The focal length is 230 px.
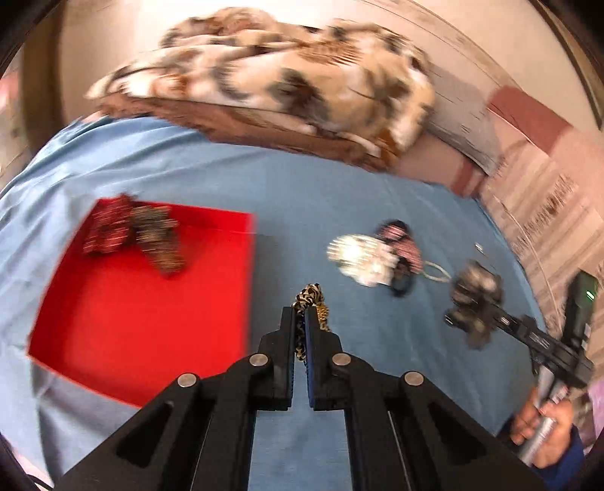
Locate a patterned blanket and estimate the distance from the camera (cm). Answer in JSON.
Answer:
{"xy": [283, 76], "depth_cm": 36.3}

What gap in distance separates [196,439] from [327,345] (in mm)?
57

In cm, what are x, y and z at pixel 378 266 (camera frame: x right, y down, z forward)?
(10.7, 1.8, 30.2)

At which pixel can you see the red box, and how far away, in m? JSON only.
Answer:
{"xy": [144, 321], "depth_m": 0.193}

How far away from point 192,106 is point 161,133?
0.10 meters

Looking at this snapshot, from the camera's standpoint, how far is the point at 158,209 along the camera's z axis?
230 mm

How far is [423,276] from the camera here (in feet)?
1.15

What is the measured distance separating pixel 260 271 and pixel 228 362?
0.12 metres

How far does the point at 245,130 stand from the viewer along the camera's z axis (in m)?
0.45

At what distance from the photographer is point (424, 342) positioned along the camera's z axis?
0.881 feet

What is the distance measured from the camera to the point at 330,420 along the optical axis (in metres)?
0.18

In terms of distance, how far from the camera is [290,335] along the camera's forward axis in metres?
0.09

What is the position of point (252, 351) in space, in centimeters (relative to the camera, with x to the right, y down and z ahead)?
(-4.8, 9.9, 21.5)

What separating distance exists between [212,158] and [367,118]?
34.7 cm

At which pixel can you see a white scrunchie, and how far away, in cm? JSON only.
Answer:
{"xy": [359, 257], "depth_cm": 30.5}

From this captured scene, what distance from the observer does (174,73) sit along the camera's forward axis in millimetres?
357

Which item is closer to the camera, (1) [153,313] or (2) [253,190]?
(1) [153,313]

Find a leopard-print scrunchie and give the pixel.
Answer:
(312, 293)

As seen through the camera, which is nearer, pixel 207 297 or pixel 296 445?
pixel 296 445

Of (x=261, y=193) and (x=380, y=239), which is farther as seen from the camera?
(x=261, y=193)

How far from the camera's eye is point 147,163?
1.133 ft

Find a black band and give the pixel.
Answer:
[402, 281]
